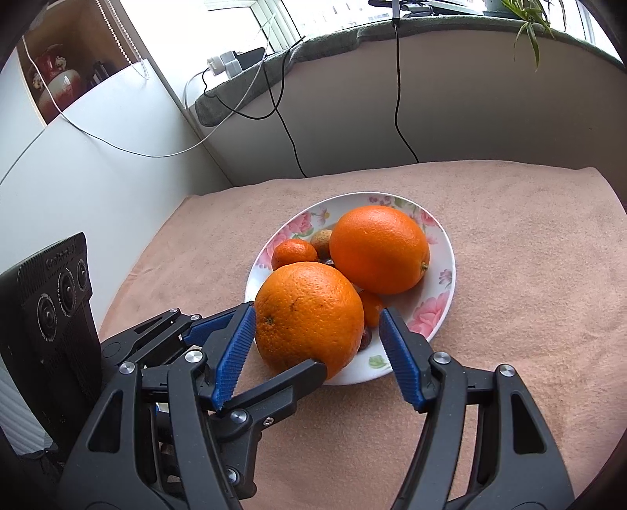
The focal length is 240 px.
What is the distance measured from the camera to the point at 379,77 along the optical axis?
309 mm

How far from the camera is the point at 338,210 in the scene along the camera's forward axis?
0.244m

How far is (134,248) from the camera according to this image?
415mm

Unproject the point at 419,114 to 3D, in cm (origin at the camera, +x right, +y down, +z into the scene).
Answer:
(17.5, -22.6, 33.6)

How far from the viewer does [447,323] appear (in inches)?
6.05

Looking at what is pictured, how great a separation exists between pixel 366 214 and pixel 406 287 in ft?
0.190

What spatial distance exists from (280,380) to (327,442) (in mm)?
91

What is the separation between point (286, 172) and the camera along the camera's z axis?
1.798ft

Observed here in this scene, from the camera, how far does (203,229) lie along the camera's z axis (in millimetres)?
390

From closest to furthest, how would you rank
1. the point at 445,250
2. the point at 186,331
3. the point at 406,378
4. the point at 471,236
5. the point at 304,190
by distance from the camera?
the point at 406,378 < the point at 186,331 < the point at 445,250 < the point at 471,236 < the point at 304,190

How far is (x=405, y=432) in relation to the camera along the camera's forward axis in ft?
0.375

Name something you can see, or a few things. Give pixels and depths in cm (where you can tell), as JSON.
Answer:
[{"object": "white cabinet", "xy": [78, 165]}, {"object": "plate", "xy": [447, 275], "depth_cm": 14.9}]

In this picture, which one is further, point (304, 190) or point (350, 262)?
point (304, 190)

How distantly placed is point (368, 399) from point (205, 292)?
0.233m

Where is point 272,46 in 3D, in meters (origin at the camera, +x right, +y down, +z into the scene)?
(-0.206, -0.954, 0.833)

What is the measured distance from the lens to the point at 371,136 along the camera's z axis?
15.82 inches

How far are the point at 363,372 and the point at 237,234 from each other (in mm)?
262

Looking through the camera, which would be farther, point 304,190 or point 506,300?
point 304,190
